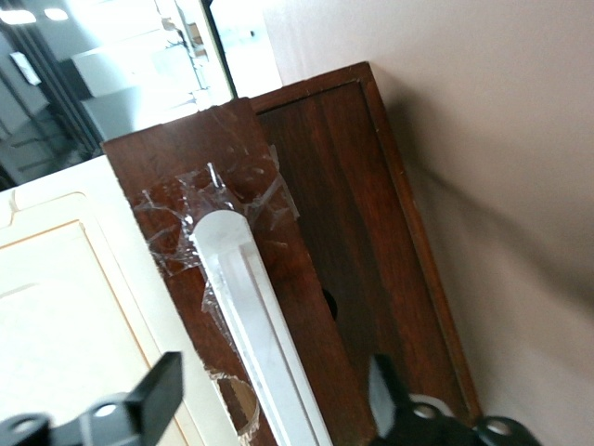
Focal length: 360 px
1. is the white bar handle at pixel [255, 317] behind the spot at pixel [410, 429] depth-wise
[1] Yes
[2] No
[1] Yes
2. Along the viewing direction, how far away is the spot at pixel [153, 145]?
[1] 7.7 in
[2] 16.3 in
[1] 7.7 in
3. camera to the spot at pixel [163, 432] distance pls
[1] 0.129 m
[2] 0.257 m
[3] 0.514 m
[1] 0.129 m
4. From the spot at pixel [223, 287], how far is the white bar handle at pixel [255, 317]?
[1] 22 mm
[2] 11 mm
[1] 22 mm
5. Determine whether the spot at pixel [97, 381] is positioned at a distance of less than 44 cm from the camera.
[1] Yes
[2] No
[1] Yes
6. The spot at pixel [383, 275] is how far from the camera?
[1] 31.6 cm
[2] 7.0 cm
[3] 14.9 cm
[1] 31.6 cm
